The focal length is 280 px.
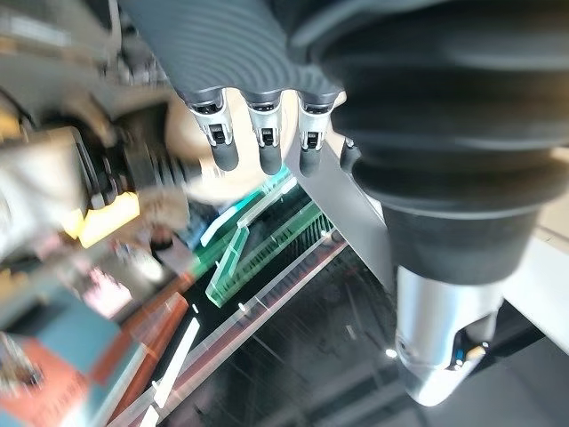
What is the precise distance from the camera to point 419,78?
5.2cm

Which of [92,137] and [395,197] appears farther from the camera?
[92,137]

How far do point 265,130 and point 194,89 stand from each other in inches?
2.33

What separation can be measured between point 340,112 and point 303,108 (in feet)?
0.231

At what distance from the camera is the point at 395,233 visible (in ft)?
0.283

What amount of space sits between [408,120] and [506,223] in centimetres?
3.8

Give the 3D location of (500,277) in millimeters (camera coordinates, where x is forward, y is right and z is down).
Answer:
(82, 61, 14)

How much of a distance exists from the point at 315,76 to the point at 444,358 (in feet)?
0.399

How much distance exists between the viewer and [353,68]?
0.058 metres

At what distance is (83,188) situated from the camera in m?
0.241

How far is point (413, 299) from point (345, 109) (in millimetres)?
70

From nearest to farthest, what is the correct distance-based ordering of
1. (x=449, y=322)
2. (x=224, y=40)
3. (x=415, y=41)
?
(x=415, y=41)
(x=224, y=40)
(x=449, y=322)

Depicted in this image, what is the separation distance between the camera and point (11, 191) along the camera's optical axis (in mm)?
205

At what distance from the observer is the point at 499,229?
70mm

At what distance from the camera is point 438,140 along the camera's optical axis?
2.18 inches

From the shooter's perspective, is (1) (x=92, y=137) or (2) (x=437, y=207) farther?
(1) (x=92, y=137)

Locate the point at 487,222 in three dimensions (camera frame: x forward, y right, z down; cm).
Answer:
(6.8, 4.8, -0.2)

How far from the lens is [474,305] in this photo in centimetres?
9.0

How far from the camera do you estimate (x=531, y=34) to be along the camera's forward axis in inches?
1.66

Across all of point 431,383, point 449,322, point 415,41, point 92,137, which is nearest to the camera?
point 415,41

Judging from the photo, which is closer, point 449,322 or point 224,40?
point 224,40

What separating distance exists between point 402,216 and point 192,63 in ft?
0.238

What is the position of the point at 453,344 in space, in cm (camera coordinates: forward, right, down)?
(12.2, 7.1, 5.0)
